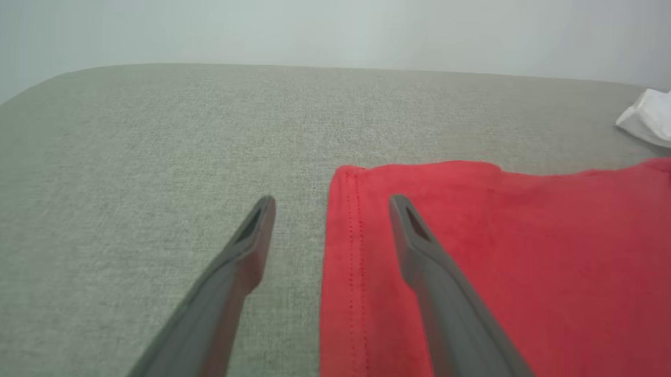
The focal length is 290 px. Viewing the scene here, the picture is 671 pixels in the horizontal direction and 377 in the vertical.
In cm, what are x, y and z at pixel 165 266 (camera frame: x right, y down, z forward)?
(-7.9, 3.6, 12.8)

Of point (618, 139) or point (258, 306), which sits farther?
point (618, 139)

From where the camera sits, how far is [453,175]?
0.175 metres

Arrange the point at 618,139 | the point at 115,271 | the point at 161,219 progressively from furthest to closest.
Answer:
the point at 618,139 > the point at 161,219 > the point at 115,271

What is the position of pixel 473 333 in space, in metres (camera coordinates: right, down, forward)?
(0.031, 0.033, 0.062)

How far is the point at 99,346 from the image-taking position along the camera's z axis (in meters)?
0.104

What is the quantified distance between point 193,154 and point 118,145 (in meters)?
0.058

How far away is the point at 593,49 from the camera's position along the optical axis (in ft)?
1.541

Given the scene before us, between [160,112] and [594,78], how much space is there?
2.258 feet

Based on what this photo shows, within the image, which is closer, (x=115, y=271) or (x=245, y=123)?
(x=115, y=271)

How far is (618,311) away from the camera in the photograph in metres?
0.121

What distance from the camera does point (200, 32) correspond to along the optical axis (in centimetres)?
44.4

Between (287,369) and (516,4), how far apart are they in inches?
22.07

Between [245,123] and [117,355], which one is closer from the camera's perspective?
[117,355]

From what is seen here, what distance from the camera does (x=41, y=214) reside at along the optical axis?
0.481 feet

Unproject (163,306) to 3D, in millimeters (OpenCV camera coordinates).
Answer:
(-73, 50, 116)

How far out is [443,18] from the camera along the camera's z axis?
0.441 m

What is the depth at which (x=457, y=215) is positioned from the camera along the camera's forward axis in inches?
6.08

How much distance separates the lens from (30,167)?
0.572ft

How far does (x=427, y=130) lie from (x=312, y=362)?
0.178 metres

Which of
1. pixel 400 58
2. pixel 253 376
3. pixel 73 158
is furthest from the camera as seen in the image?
pixel 400 58

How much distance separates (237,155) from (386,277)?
121 millimetres

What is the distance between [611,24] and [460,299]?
0.634 meters
